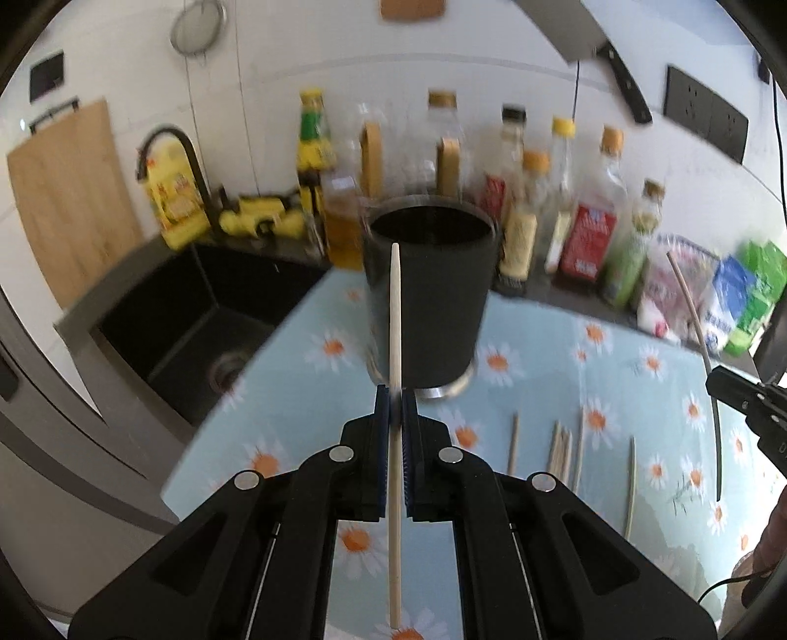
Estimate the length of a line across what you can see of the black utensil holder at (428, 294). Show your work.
Physical size ≈ 18.2 cm
Edges: (425, 390), (433, 195)
Size in the image = √((433 − 425)² + (390 − 195)²) = 195 px
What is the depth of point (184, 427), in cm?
25.9
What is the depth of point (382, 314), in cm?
24.1
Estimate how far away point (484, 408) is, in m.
0.28
